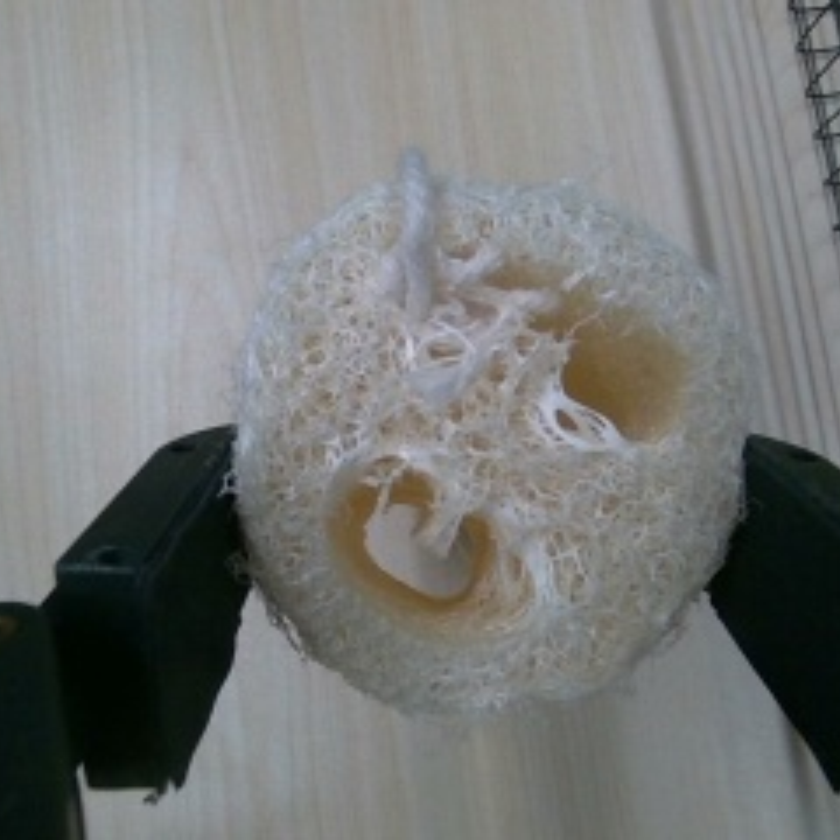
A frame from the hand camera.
The span of the pale loofah sponge from edge to edge is 0.05 meters.
